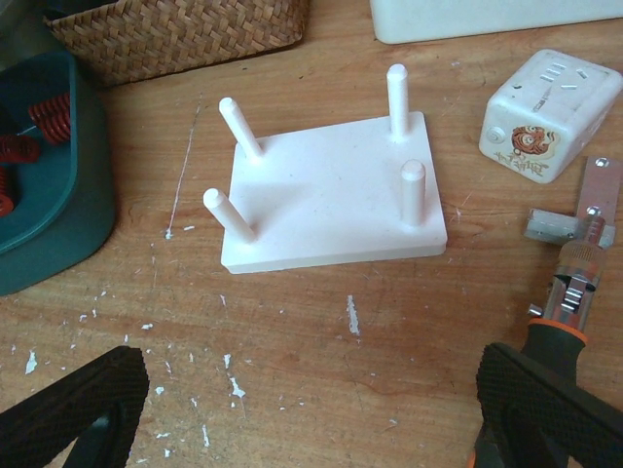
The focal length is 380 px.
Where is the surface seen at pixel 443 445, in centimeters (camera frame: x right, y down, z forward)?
(7.4, 11.6, 20.4)

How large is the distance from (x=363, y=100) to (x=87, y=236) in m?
0.26

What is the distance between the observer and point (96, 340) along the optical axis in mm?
288

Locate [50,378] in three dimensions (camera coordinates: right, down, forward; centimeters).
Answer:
(-19.5, 11.1, 28.2)

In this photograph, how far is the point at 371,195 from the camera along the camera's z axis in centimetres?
27.4

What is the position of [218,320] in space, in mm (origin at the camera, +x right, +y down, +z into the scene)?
(-65, 63, 272)

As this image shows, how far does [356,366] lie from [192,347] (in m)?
0.12

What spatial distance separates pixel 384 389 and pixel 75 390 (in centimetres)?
19.0

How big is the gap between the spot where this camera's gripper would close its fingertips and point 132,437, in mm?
46

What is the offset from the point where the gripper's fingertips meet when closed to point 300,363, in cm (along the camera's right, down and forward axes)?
(-0.6, 5.2, 14.9)

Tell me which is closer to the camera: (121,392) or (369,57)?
(121,392)

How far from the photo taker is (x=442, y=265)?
9.94 inches

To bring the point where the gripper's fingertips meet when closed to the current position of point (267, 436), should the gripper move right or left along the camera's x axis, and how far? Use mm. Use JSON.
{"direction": "left", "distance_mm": 26}

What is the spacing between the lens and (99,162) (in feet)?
1.11

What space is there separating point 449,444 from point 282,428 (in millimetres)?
95

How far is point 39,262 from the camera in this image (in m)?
0.29

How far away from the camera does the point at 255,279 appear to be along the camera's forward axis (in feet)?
0.92

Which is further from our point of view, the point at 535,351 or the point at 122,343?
the point at 122,343

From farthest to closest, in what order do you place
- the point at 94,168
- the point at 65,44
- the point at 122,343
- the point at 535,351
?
the point at 65,44 > the point at 94,168 > the point at 122,343 > the point at 535,351

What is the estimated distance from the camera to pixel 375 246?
0.26 metres

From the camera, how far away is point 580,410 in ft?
0.20

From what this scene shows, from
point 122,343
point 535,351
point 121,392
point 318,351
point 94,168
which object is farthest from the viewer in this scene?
point 94,168

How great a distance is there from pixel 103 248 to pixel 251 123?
176 mm

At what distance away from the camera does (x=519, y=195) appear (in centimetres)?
26.3

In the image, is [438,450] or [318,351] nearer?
[438,450]

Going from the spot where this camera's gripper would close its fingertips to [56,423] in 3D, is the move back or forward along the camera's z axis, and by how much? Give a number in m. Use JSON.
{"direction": "back", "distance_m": 0.031}

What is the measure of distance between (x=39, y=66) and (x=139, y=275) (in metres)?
0.27
